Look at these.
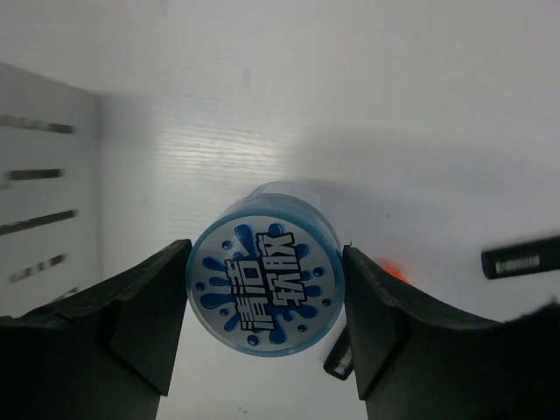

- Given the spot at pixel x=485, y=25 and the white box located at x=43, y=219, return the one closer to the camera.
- the white box located at x=43, y=219
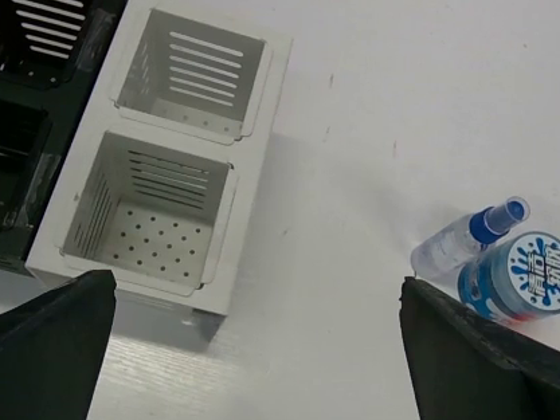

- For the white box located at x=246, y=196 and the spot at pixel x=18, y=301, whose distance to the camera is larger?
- the spot at pixel x=18, y=301
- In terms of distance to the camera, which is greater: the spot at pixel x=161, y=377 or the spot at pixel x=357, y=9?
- the spot at pixel x=357, y=9
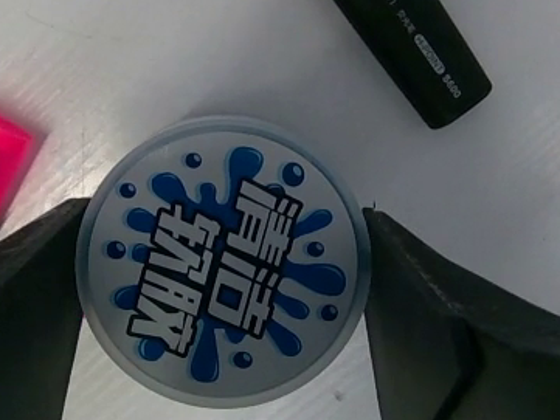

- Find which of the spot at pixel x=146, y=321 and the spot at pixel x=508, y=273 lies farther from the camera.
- the spot at pixel x=508, y=273
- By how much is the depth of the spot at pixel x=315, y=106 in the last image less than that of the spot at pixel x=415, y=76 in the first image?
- 3.0 inches
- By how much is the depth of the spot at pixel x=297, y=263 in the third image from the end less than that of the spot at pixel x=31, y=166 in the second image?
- 6.1 inches
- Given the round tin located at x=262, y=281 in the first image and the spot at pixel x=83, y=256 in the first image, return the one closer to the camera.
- the round tin located at x=262, y=281 in the first image
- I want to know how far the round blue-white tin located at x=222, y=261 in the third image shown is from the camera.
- 5.2 inches
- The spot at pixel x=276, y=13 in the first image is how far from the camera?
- 10.6 inches
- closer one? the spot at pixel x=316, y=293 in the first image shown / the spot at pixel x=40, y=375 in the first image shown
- the spot at pixel x=40, y=375 in the first image shown
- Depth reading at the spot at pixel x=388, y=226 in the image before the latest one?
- 17.9 inches
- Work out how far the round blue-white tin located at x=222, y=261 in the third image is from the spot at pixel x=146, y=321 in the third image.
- 0.8 inches
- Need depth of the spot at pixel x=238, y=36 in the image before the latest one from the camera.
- 13.4 inches
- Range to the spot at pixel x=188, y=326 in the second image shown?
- 15.6 inches
